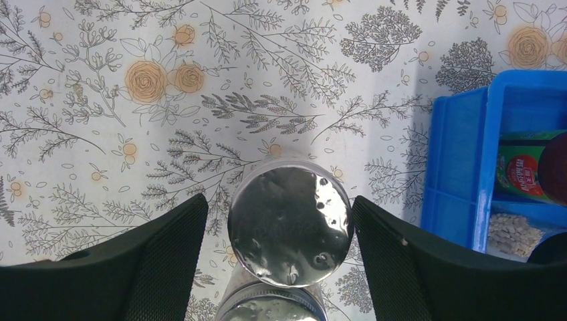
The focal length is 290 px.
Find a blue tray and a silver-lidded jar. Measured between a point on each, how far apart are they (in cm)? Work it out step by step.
Blue tray: pixel (483, 105), depth ~ 19.8 cm
Silver-lidded jar: pixel (290, 220), depth ~ 12.5 cm
Gap across the image ~ 15.0 cm
Depth gap = 19.8 - 12.5 = 7.3 cm
Straight-line distance = sqrt(gap across the image**2 + depth gap**2) = sqrt(15.0**2 + 7.3**2) = 16.7 cm
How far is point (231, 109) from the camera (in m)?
0.270
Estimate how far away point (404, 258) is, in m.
0.087
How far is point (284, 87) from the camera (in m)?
0.268
